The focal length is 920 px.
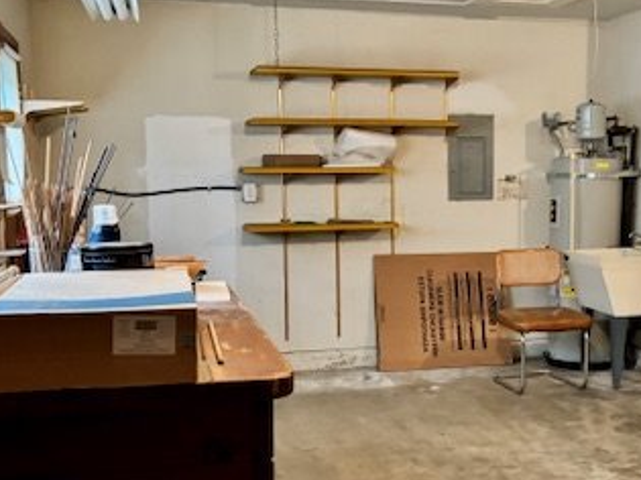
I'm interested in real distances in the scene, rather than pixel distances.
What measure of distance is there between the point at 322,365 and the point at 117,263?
3713 millimetres

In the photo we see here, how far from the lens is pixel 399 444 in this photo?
4461 millimetres

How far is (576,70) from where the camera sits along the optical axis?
20.6 feet

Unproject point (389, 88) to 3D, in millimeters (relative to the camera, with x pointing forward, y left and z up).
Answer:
(6066, -462, 994)

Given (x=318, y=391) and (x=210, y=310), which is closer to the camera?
(x=210, y=310)

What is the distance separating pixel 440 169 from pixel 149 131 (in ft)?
6.17

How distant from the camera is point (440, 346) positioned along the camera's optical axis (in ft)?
19.6

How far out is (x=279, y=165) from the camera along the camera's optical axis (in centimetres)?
575

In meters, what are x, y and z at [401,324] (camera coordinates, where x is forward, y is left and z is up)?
(6.00, -0.54, -0.56)

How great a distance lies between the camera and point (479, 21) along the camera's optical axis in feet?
20.2

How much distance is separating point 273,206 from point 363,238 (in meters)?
0.62

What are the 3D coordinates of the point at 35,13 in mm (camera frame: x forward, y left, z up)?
(5696, 1642, 1318)

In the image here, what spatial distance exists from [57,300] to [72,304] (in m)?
0.05

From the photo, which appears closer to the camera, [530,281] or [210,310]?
[210,310]

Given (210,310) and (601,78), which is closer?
(210,310)

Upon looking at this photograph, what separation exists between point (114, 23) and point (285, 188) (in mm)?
1404

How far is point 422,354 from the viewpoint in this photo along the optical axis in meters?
5.95

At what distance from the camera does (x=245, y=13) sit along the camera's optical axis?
19.4ft

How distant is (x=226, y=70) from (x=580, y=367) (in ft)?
9.67

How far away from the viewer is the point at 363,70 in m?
5.83

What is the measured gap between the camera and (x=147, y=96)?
5846 millimetres
